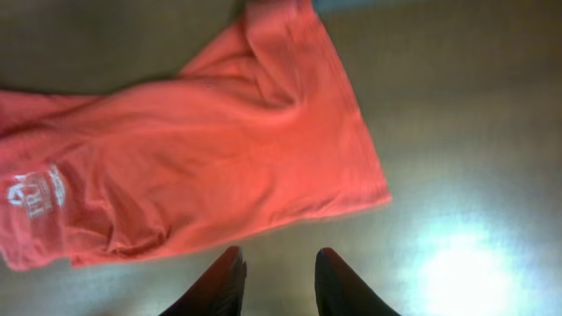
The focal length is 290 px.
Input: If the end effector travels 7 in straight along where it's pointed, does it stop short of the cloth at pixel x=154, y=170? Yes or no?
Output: yes
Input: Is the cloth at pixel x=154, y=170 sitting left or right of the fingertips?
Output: left
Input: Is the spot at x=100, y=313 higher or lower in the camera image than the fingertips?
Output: lower
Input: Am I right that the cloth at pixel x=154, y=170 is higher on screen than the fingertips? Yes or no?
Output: yes
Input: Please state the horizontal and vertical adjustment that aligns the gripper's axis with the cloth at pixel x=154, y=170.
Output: left: 7.6 in and down: 5.2 in
